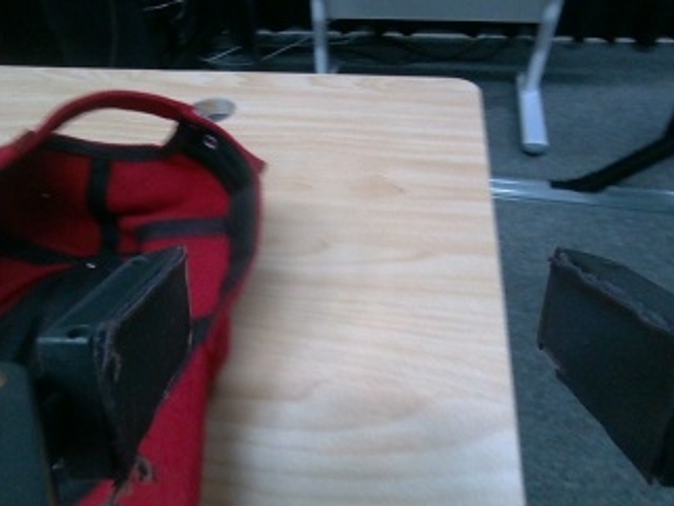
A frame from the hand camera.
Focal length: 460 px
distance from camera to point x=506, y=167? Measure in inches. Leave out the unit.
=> 52.8
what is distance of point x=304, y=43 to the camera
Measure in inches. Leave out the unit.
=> 78.8
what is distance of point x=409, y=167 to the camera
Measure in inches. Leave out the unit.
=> 14.0
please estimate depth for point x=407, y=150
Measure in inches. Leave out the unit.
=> 14.6
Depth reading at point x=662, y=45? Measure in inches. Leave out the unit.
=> 73.8
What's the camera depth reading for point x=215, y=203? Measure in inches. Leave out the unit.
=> 10.2
